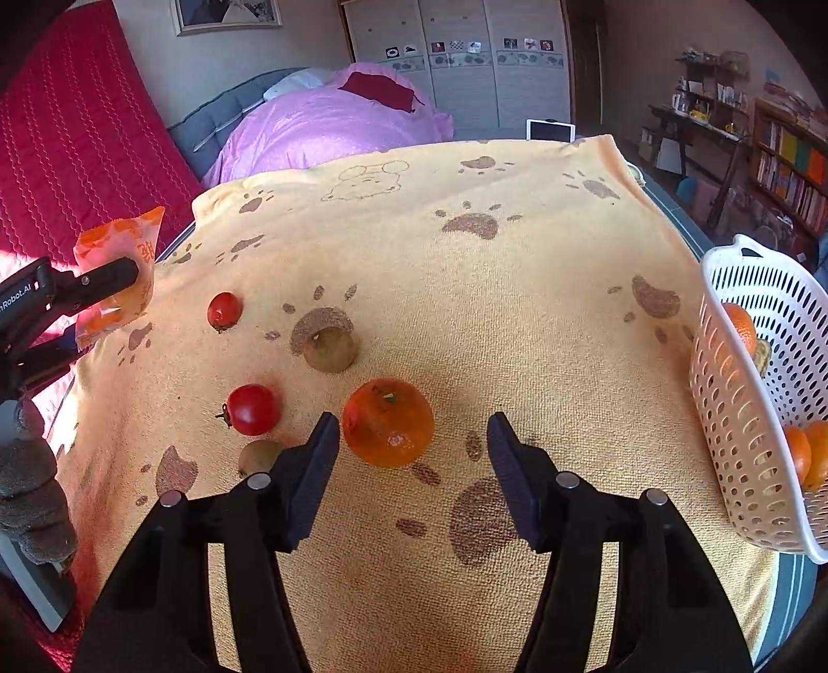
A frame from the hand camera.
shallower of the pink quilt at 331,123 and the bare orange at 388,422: the bare orange
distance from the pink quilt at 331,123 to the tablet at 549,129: 89.3 centimetres
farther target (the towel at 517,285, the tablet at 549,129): the tablet
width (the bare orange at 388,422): 3.9 centimetres
